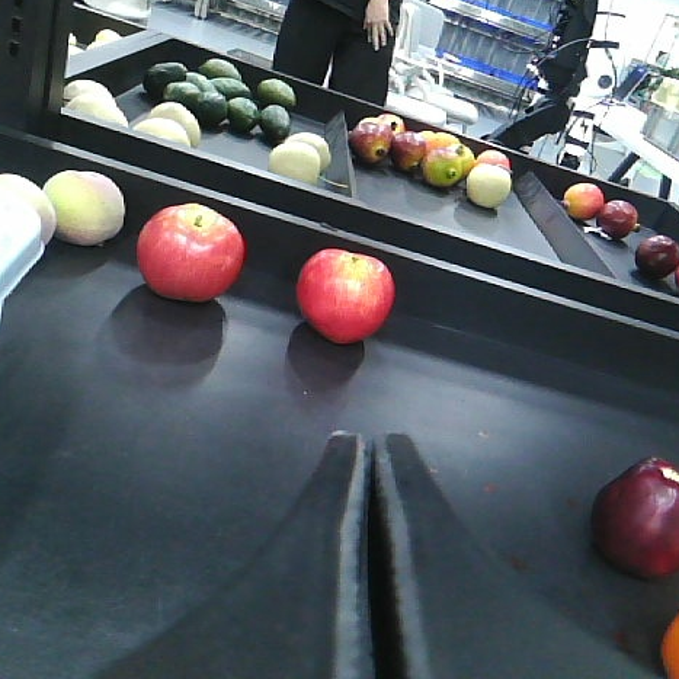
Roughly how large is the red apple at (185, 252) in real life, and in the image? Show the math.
Actual span ≈ 9.9 cm
Endpoints: (137, 252), (244, 252)
Apparent span = 244 - 137 = 107 px
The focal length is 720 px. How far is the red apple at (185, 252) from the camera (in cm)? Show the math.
Distance from the camera = focal length · actual span / apparent span = 720 · 9.9 / 107 = 66.6 cm
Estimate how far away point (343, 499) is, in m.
0.093
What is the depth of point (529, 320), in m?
0.846
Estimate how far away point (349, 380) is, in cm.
67.7
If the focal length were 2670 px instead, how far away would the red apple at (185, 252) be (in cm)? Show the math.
Distance from the camera = focal length · actual span / apparent span = 2670 · 9.9 / 107 = 247.0 cm
